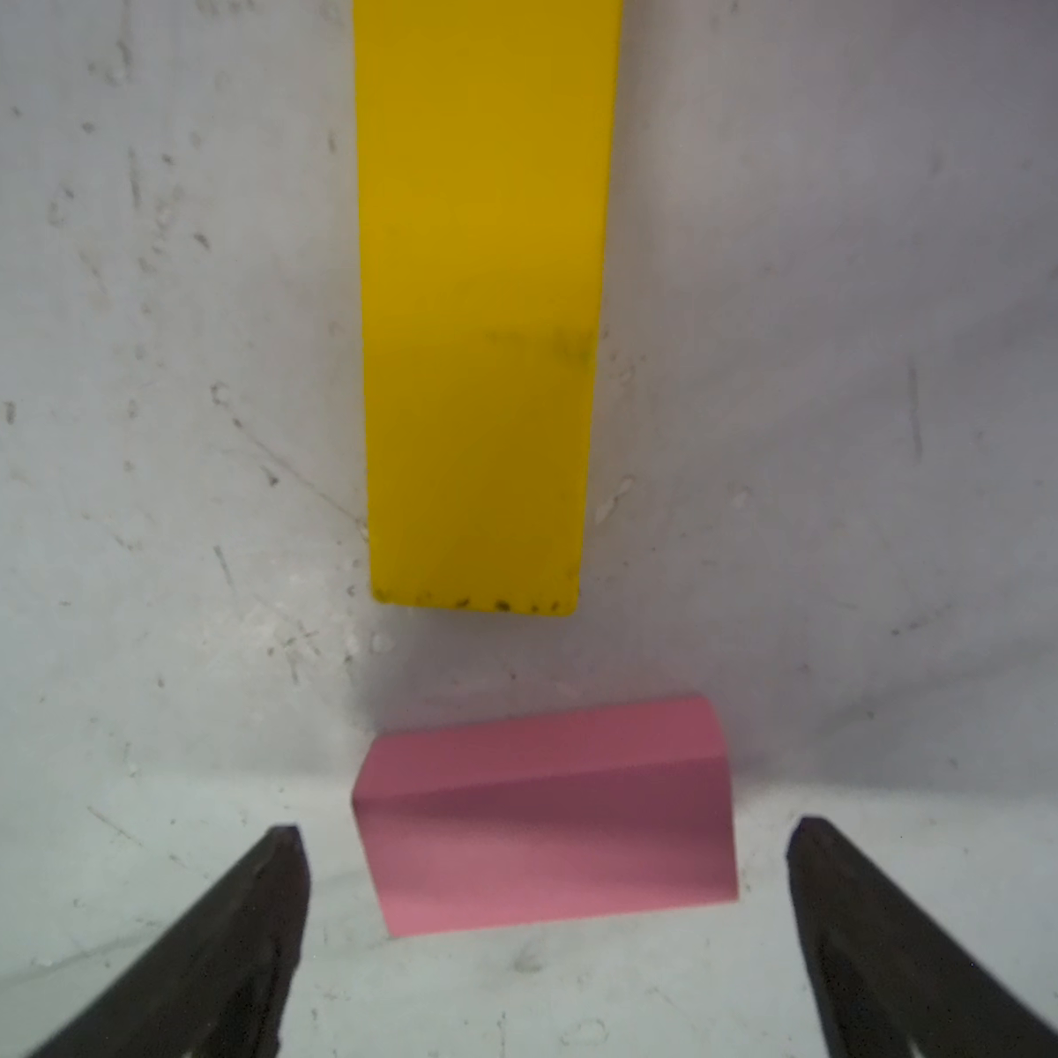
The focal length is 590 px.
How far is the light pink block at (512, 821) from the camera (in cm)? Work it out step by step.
Real span: about 6.0 cm
Opposite edges: (363, 839), (730, 797)
Apparent span = sqrt((730 - 363)^2 + (839 - 797)^2) = 369 px
Depth = focal length * real span / apparent span = 590 * 6.0 / 369 = 9.6 cm
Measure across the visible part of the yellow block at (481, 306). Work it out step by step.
Real span: about 3.0 cm
Opposite edges: (362, 306), (599, 306)
Apparent span = 599 - 362 = 237 px
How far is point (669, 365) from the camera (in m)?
0.09
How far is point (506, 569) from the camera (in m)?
0.08
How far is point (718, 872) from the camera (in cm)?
9.9
